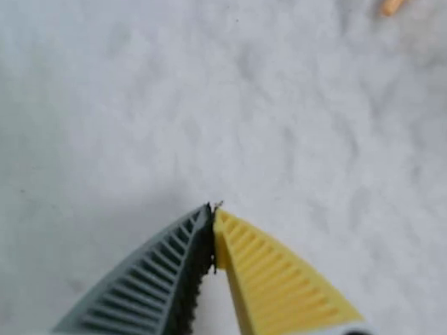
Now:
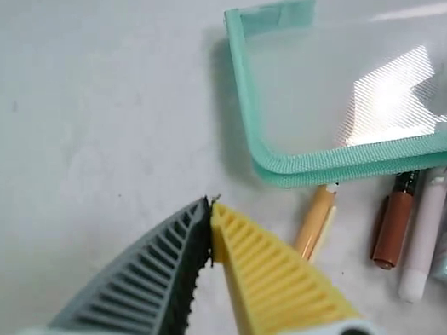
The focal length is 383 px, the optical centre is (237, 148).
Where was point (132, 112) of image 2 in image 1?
out of view
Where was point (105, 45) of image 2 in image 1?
out of view
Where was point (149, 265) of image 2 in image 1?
on the gripper
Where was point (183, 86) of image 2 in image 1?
out of view
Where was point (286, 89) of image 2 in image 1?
out of view
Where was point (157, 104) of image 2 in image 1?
out of view
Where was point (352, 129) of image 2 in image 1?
out of view
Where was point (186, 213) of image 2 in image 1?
on the gripper
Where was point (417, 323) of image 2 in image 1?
out of view
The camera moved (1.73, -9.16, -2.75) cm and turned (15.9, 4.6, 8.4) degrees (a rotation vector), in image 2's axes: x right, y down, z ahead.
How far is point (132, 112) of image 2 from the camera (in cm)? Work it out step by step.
Match in image 1: out of view, so can't triangulate
Depth by eye ≈ 26.3 cm
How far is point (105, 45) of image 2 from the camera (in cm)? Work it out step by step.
Match in image 1: out of view, so can't triangulate
Depth by eye ≈ 29.2 cm
